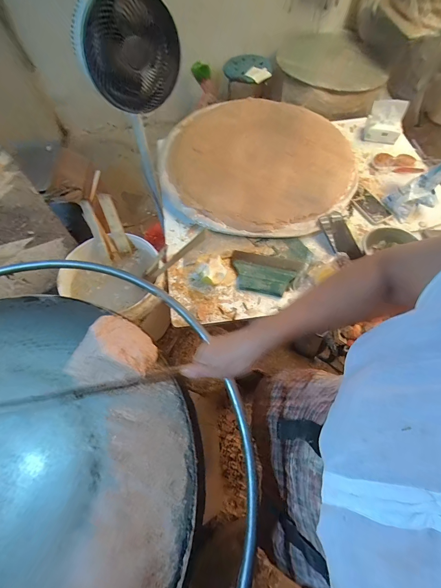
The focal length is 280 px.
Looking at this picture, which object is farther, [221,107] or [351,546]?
[221,107]

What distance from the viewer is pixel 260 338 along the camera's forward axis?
39.0cm

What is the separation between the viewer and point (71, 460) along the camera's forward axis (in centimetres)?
42.5

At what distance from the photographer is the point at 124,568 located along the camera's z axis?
372mm

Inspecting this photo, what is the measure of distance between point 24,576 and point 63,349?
11.84 inches

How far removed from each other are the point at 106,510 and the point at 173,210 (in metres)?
0.773

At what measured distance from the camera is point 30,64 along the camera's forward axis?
1811 millimetres

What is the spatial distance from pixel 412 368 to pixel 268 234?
2.152 ft

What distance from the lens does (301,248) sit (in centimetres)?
82.8

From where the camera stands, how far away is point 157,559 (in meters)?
0.378

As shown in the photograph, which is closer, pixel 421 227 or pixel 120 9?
pixel 120 9

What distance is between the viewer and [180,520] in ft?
1.299

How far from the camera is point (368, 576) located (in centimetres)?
20.1

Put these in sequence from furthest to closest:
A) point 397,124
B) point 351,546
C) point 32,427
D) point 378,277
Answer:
point 397,124 > point 32,427 > point 378,277 > point 351,546

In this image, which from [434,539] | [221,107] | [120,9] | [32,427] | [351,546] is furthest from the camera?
[221,107]

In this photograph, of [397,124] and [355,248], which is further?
[397,124]

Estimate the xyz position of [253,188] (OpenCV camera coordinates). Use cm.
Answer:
(10.3, -33.2, 88.6)

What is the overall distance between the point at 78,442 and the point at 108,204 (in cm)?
63.1

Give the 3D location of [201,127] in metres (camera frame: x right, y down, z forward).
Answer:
(-0.070, -0.627, 1.058)

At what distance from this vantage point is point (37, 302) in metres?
0.552

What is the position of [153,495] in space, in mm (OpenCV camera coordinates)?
(-97, 289, 405)

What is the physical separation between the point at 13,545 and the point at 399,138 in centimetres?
141.3

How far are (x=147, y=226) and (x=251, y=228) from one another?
1.113 meters
